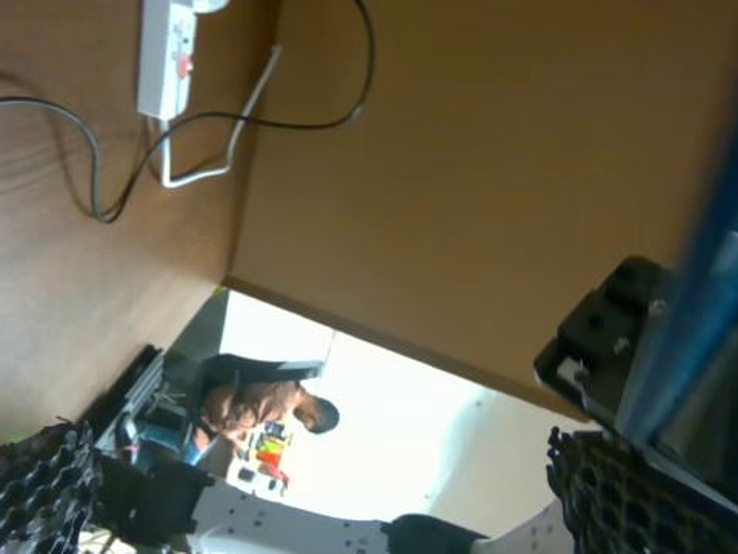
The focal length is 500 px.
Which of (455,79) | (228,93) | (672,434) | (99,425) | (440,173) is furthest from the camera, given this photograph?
(440,173)

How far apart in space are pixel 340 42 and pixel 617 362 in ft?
2.32

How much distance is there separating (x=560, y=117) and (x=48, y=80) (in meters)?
0.69

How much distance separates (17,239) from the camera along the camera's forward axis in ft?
1.13

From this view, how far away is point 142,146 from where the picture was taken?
0.48m

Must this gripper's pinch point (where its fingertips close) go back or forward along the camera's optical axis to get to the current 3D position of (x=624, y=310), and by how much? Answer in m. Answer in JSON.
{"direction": "forward", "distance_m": 0.132}

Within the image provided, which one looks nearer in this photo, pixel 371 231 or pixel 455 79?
pixel 455 79

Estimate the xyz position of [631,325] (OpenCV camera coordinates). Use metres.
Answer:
(0.113, 0.021, 0.224)

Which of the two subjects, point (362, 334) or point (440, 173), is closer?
point (440, 173)

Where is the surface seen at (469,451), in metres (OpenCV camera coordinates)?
(0.547, 0.959, 2.779)

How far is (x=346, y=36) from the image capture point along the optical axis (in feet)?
2.54

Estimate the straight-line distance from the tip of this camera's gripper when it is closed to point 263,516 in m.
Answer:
0.47

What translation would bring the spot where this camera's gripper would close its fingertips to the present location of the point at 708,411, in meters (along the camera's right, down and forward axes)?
(0.115, 0.009, 0.071)

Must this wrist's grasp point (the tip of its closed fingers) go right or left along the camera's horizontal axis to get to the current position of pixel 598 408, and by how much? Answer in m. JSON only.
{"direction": "right", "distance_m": 0.102}

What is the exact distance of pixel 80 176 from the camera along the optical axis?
15.54 inches

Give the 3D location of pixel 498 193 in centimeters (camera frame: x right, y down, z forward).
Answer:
(21.0, -13.7, 83.1)

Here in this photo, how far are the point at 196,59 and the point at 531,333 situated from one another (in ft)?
2.30

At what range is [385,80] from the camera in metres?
0.79

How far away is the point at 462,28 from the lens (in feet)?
2.45

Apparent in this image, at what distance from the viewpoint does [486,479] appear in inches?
111.59

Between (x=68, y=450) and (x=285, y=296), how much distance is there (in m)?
0.89

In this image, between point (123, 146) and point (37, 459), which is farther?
point (123, 146)

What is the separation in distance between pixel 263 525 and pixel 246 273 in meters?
0.55

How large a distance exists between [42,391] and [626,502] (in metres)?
0.50

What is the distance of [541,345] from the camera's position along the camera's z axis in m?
0.92

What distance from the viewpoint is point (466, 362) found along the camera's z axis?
0.96 m

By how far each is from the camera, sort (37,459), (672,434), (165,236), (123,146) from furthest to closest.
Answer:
(165,236)
(123,146)
(672,434)
(37,459)
